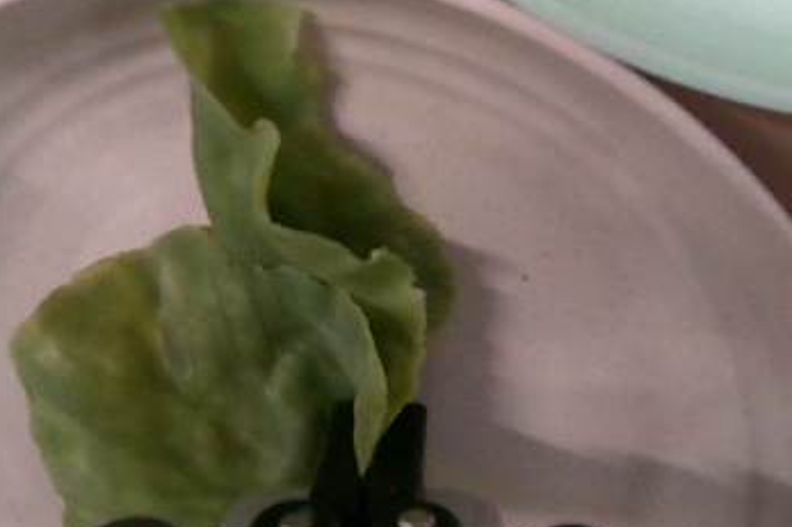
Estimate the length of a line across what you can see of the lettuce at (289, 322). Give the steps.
True span ≈ 5.3 cm
Opposite edges: (135, 249), (416, 382)
Span in pixels = √((416 - 135)² + (382 - 249)²) = 311 px
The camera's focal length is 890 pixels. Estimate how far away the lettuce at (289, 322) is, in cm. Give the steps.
Distance from the camera = focal length × true span / span in pixels = 890 × 5.3 / 311 = 15.2 cm
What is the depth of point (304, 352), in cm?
14.6
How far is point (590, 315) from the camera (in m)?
0.149
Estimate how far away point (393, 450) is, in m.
0.141
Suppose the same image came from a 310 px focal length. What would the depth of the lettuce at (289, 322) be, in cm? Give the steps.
Distance from the camera = focal length × true span / span in pixels = 310 × 5.3 / 311 = 5.3 cm
